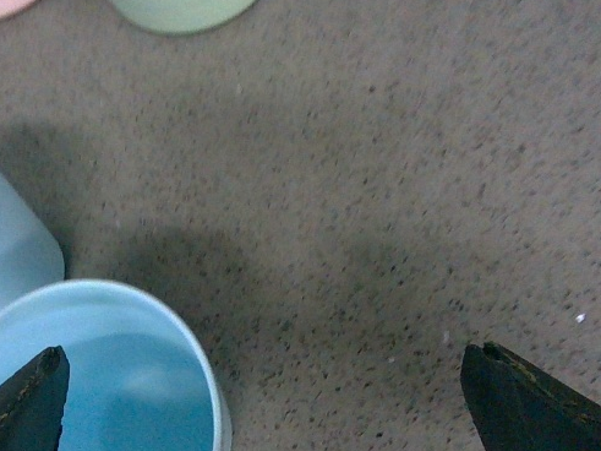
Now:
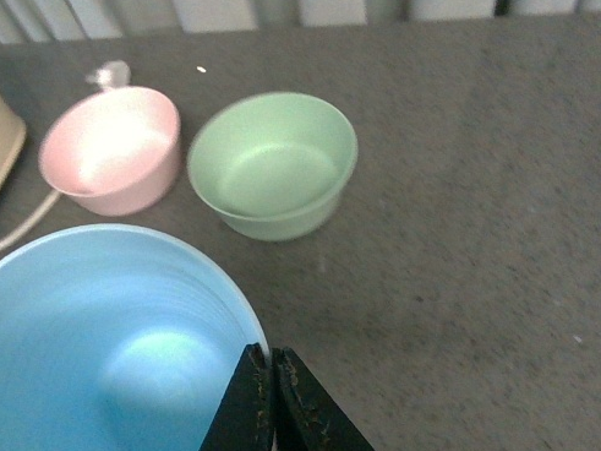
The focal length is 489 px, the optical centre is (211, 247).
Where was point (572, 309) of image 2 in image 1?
[564, 86]
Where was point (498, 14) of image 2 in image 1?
out of view
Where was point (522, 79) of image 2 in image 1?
out of view
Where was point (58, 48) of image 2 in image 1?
out of view
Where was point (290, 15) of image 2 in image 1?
out of view
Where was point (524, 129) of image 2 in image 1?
out of view
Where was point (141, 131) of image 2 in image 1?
out of view
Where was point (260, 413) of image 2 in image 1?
on the gripper
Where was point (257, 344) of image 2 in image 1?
on the gripper
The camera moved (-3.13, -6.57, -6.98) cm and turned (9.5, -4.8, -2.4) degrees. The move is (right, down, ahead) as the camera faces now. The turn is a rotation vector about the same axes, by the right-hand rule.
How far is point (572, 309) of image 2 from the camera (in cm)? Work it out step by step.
Same point in image 1: (564, 86)
Lens distortion: small
With the camera's turn undone = (564, 86) rotated by (-9.5, 4.8, 2.4) degrees = (620, 180)
Parallax in y = 180 - 309 = -129 px
Pixels from centre = 180 - 247 = -67 px
Depth = (focal length × move down - pixels from centre × move ahead) / parallax = (489 × (-6.57) - (-67) × (-6.98)) / (-129) = (-3212.73 - 467.66) / (-129) = -3680.39 / (-129) = 28.5 cm
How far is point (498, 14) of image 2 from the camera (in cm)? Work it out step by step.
Same point in image 1: out of view, so can't triangulate
Depth ≈ 44.1 cm
